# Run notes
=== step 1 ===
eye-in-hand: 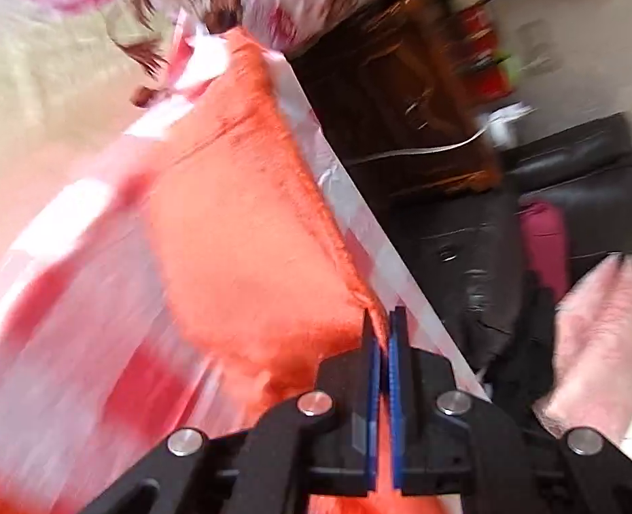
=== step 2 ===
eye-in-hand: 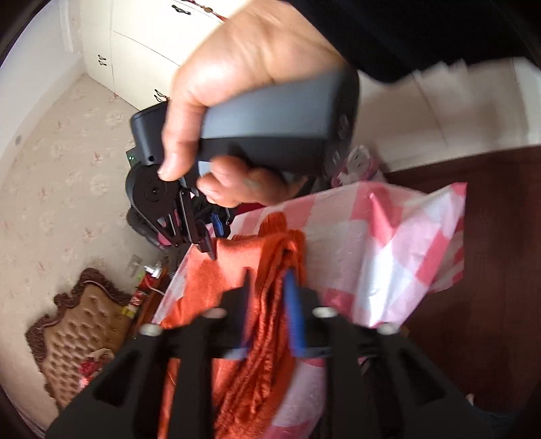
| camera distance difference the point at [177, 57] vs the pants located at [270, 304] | 0.673 m. |
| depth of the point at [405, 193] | 0.160 m. |
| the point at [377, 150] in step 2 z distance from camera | 0.854 m. |
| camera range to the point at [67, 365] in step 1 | 0.207 m. |
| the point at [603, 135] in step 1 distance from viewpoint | 1.038 m. |
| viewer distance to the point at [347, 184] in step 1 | 0.443 m. |
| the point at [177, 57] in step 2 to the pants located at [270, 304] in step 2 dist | 1.260 m. |
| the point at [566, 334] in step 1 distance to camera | 1.007 m. |
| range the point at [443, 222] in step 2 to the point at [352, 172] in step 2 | 0.716 m. |
